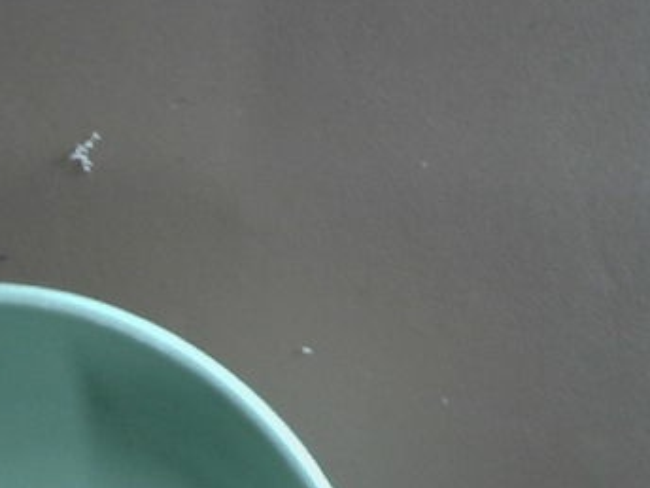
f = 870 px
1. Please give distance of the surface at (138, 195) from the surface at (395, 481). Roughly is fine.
0.08 meters
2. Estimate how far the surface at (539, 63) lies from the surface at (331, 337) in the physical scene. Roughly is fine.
0.07 meters
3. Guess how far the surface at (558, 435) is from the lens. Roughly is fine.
0.18 meters
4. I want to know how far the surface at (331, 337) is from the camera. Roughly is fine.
0.19 meters
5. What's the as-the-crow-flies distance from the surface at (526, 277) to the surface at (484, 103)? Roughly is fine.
0.04 meters
